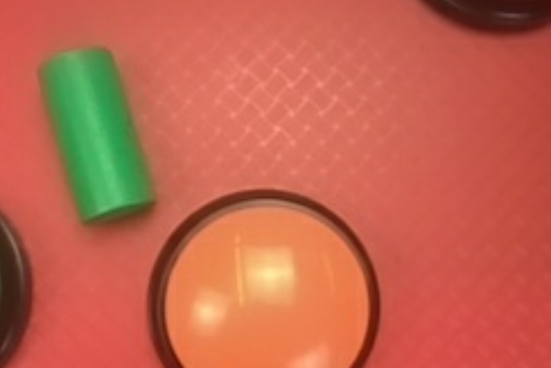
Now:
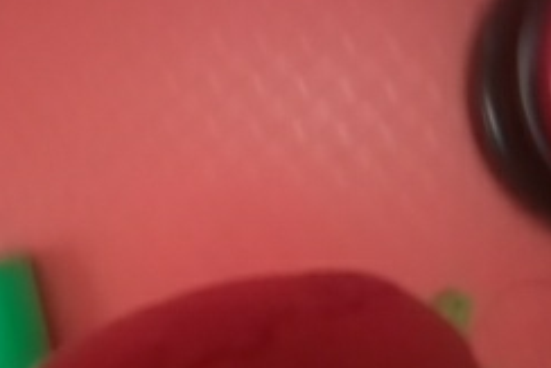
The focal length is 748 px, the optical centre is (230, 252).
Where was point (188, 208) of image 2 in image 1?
[216, 28]
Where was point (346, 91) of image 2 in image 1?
out of view
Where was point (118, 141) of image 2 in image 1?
out of view
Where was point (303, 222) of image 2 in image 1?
[295, 30]
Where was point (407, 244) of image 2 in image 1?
[366, 39]
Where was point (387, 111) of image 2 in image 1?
out of view
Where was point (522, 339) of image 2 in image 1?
[452, 95]
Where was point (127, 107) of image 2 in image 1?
out of view
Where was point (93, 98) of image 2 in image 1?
out of view
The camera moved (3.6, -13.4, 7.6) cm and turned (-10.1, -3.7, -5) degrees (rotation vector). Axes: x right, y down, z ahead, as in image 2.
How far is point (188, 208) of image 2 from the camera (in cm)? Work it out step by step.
Match in image 1: (216, 28)
Lens distortion: small
With the camera's turn undone = (216, 28) rotated by (10.1, 3.7, 5) degrees = (292, -124)
Shift in y = -124 − 208 = -332 px
Pixels from centre = -124 − 252 = -376 px
Depth = (focal length × move down − pixels from centre × move ahead) / shift = (748 × (-13.4) − (-376) × 7.6) / (-332) = (-10023.2 − (-2857.6)) / (-332) = -7165.6 / (-332) = 21.6 cm
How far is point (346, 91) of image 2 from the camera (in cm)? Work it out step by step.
Match in image 1: out of view, so can't triangulate
Depth by eye ≈ 20.8 cm
